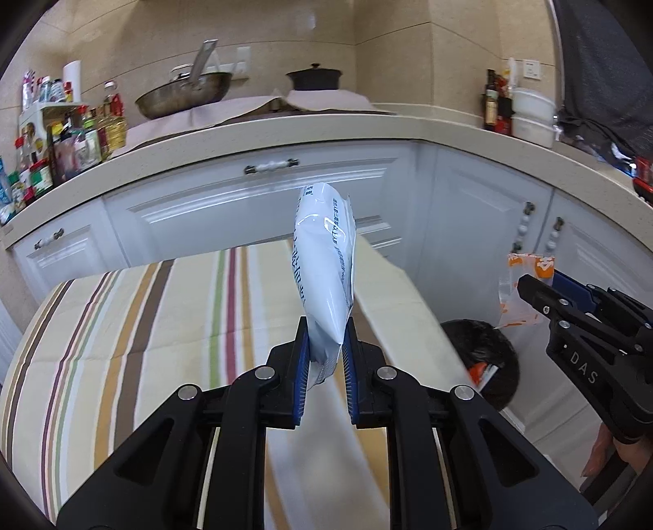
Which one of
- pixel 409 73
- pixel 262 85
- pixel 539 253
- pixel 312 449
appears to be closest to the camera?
pixel 312 449

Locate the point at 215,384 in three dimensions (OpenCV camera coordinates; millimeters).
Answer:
(-116, 125, 220)

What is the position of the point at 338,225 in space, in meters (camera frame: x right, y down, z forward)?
(0.007, -0.022, 0.146)

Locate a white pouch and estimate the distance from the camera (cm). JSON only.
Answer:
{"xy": [325, 269], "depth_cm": 11.1}

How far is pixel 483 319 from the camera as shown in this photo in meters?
0.57

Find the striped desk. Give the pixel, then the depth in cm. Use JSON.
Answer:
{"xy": [163, 326], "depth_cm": 28.2}

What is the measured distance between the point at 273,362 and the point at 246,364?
0.18m

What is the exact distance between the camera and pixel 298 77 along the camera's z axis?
25.05 inches

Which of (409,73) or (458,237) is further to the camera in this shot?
(409,73)

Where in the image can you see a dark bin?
(486, 359)

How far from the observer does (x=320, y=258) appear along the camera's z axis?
0.12m

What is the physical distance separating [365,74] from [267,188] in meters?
0.80

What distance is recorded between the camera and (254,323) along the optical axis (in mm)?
293

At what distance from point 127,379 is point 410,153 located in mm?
775

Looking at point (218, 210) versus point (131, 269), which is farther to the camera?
point (218, 210)

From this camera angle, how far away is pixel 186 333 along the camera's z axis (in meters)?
0.27

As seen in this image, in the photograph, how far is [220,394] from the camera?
68 mm

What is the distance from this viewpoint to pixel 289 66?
0.81 m

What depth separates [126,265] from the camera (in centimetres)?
46.2

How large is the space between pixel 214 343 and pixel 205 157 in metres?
0.36
